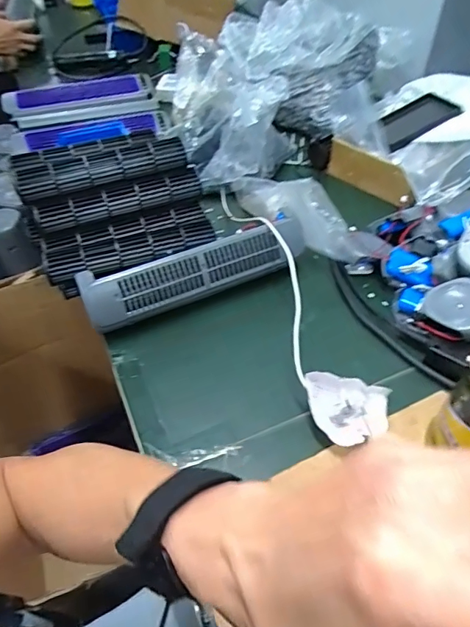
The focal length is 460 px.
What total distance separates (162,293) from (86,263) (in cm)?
10.3

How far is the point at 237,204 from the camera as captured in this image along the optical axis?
76.0cm

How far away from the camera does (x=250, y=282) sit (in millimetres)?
638

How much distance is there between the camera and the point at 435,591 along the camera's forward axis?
11.2 cm

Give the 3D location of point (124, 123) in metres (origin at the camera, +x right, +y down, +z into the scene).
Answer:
(-0.203, -0.350, 0.832)

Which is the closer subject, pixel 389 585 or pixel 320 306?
pixel 389 585

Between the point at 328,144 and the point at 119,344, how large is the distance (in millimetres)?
491

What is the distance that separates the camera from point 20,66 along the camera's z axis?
1.163m

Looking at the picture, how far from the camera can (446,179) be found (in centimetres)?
67.6

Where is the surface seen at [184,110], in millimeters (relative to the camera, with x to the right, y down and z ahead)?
(-91, -369, 825)

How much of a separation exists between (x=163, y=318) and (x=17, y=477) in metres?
0.326

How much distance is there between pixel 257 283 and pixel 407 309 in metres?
0.199

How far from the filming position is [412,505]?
0.128m

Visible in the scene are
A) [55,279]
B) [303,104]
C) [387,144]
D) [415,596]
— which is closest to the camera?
[415,596]

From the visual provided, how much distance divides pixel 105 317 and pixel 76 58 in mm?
761

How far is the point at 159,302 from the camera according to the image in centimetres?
56.7

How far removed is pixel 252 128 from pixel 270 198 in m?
0.106

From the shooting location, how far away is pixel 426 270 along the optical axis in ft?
1.886

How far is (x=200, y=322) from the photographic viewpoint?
0.601m

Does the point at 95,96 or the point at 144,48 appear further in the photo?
the point at 144,48

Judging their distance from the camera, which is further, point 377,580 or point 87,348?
point 87,348

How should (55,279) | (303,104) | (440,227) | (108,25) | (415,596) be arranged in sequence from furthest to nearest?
(108,25)
(303,104)
(440,227)
(55,279)
(415,596)

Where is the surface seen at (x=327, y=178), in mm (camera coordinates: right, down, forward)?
(165, -241, 812)
